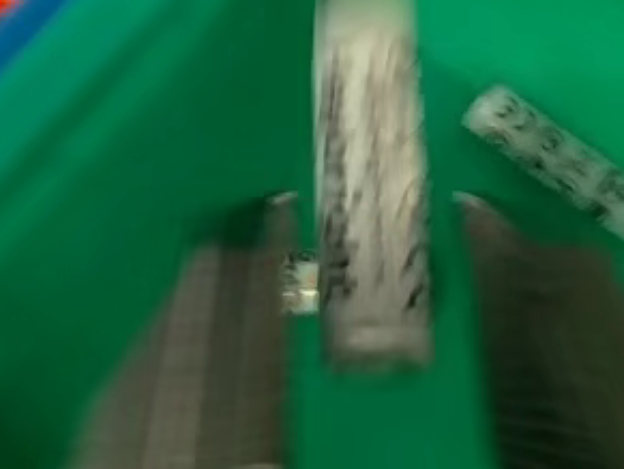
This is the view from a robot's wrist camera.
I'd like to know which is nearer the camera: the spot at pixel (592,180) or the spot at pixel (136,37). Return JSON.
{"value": "spot at pixel (136,37)"}
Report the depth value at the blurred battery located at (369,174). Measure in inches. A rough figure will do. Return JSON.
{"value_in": 4}
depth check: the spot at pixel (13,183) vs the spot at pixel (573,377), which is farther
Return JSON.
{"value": "spot at pixel (13,183)"}
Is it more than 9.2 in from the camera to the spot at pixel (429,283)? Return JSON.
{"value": false}
